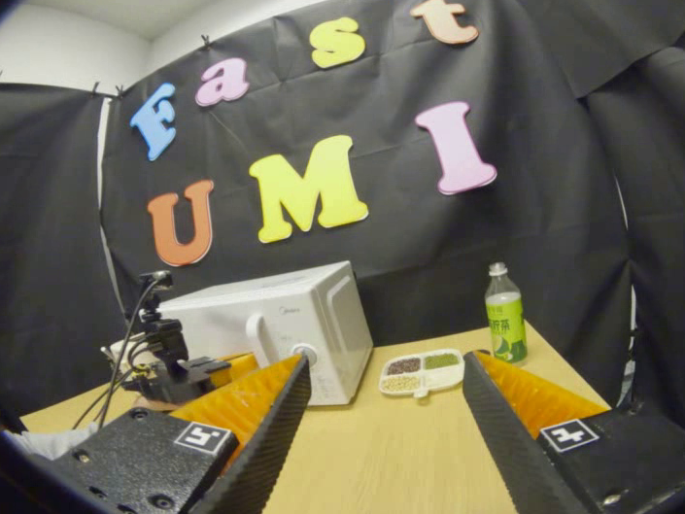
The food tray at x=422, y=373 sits 52.4 cm from the camera.
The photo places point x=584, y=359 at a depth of 66.2 cm.
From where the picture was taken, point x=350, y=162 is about 83.3 cm away.
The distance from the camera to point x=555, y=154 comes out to 65.2 cm.
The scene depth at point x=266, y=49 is 87.0 cm.
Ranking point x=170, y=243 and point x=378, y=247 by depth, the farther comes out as point x=170, y=243.
